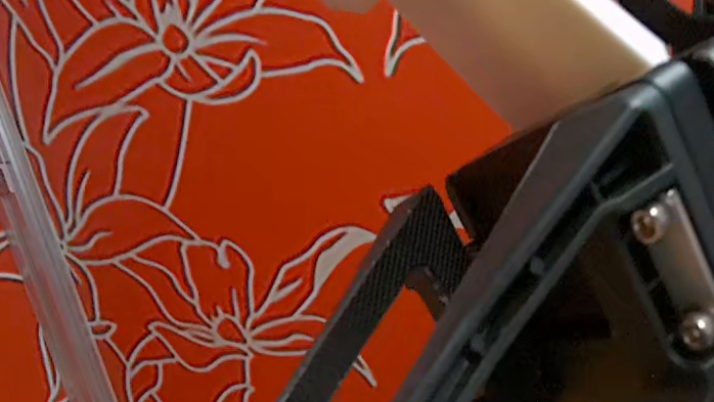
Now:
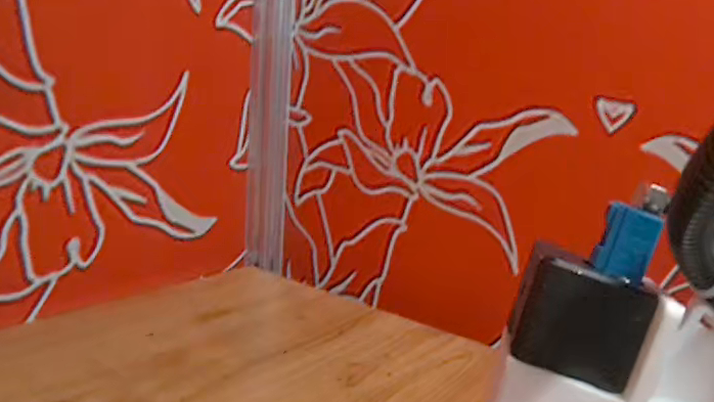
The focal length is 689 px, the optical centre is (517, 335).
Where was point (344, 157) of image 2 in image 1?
[164, 347]
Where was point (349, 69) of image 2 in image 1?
[134, 264]
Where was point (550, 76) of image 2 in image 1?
[331, 195]
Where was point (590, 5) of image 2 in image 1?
[340, 121]
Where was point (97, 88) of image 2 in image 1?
out of view
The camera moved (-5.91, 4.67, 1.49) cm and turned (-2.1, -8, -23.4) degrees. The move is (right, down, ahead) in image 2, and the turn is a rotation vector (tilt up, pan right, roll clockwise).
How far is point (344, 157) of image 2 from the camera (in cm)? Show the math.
Same point in image 1: (164, 347)
Lens distortion: small, but non-square pixels can throw off triangulation
Depth by eye ≈ 87.4 cm
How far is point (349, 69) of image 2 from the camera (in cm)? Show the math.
Same point in image 1: (134, 264)
Lens distortion: small, but non-square pixels can throw off triangulation
Depth by eye ≈ 83.9 cm
